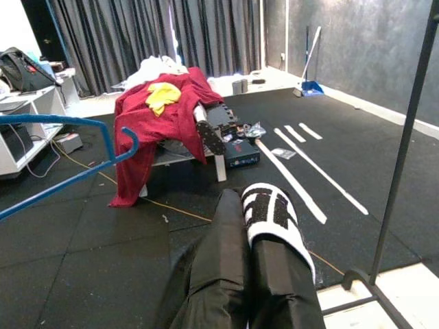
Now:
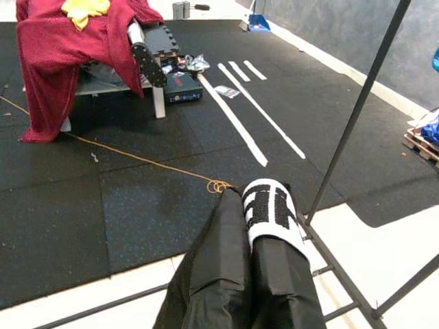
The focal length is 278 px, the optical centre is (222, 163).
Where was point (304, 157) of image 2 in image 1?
[367, 213]
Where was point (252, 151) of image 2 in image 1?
[310, 208]
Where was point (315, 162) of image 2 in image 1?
[380, 218]
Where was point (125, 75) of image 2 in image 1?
[191, 147]
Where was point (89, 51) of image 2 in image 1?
[163, 131]
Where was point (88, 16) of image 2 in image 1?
[164, 105]
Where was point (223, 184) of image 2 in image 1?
hidden
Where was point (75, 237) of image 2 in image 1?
[146, 290]
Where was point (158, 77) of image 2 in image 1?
[218, 146]
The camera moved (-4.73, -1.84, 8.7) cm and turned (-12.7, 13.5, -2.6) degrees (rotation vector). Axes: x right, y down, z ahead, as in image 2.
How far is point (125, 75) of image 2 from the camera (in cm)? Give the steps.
Match in image 1: (191, 147)
Lens distortion: small
With the camera's turn undone = (191, 147) rotated by (12.7, -13.5, 2.6) degrees = (121, 77)
Shift in x = 121 - 125 = -4 px, too small to triangulate
Estimated depth ≈ 105.0 cm
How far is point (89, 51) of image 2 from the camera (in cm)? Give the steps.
Match in image 1: (163, 131)
Lens distortion: small
With the camera's turn undone = (163, 131) rotated by (12.7, -13.5, 2.6) degrees = (87, 55)
Shift in y = 55 - 51 = 4 px, too small to triangulate
Estimated depth ≈ 98.8 cm
